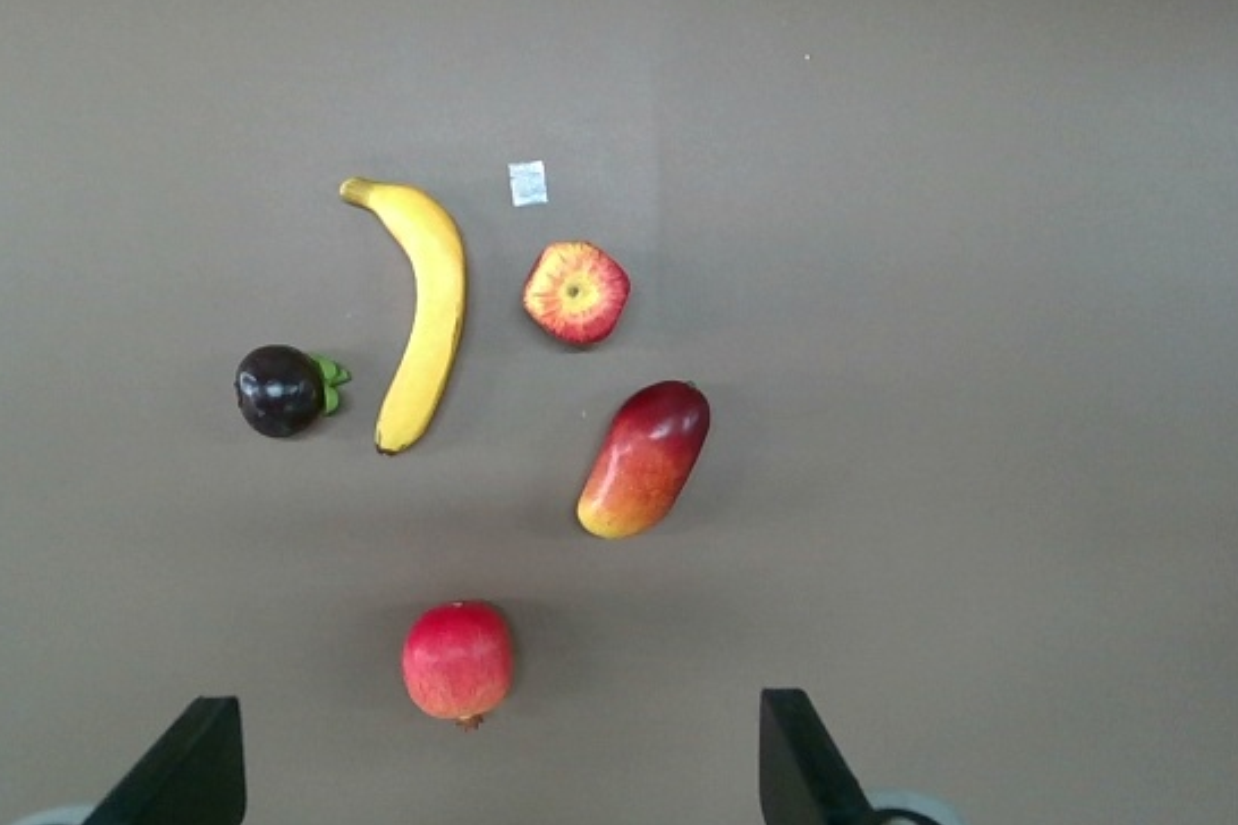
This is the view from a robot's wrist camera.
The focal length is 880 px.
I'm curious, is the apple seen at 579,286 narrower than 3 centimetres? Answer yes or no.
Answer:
No
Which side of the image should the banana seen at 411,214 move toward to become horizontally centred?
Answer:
Right
